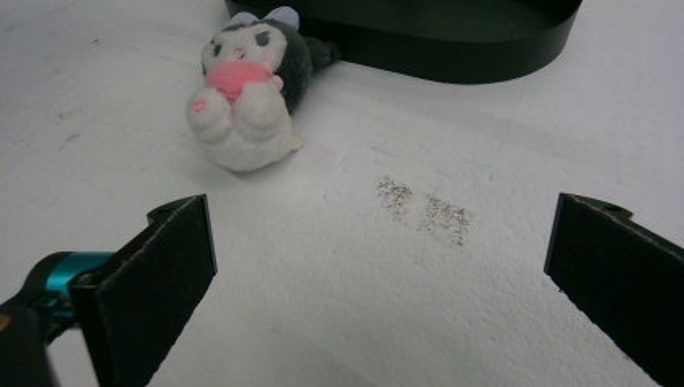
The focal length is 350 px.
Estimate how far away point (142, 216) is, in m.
0.189
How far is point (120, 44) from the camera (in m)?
0.320
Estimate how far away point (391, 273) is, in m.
0.155
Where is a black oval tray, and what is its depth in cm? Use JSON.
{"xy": [446, 41], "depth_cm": 21.3}
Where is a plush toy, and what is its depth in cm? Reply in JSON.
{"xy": [262, 60], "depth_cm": 19.0}
